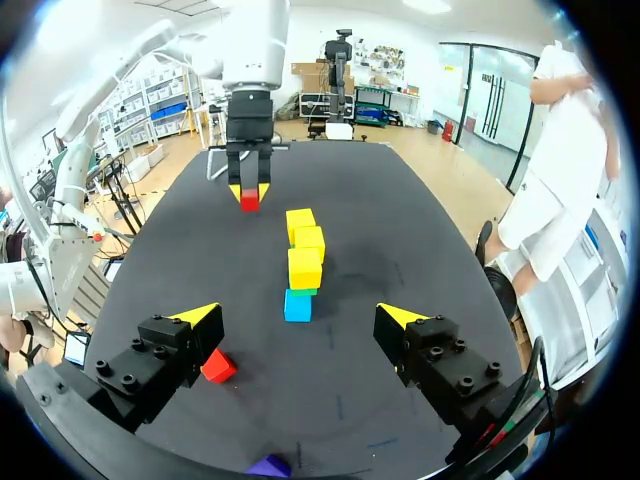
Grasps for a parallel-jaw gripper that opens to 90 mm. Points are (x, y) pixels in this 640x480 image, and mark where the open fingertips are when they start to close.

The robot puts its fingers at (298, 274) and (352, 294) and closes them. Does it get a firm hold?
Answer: No

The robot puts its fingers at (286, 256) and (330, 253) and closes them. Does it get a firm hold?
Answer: Yes

